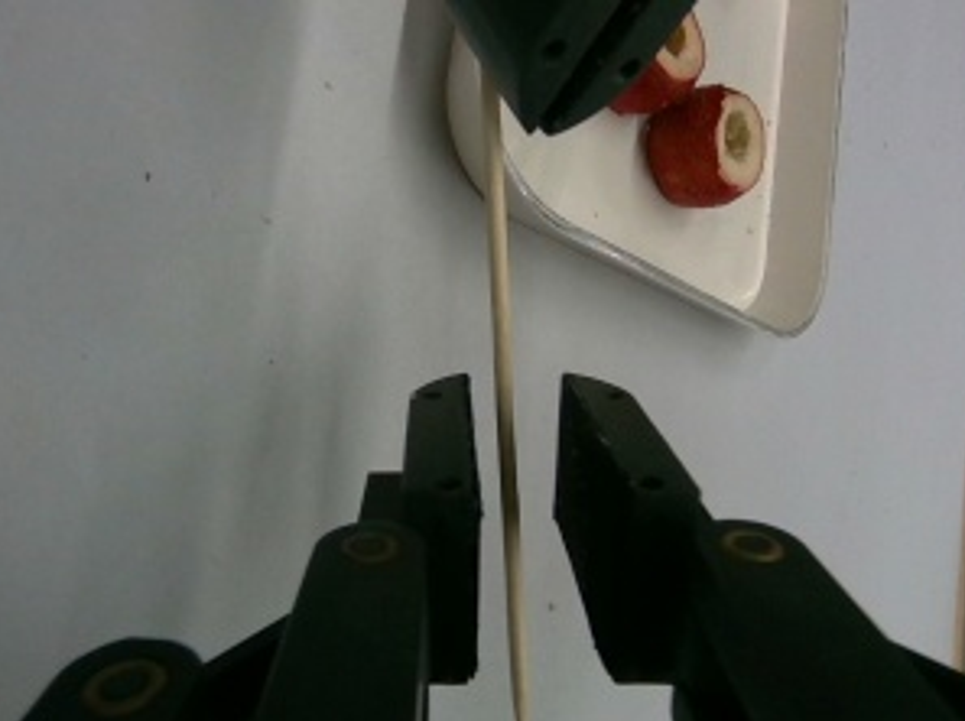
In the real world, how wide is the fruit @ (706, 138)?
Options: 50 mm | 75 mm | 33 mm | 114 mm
33 mm
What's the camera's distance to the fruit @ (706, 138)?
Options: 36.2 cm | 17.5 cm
17.5 cm
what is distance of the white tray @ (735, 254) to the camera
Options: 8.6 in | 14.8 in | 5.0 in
8.6 in
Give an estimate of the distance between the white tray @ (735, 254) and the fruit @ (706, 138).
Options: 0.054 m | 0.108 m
0.054 m
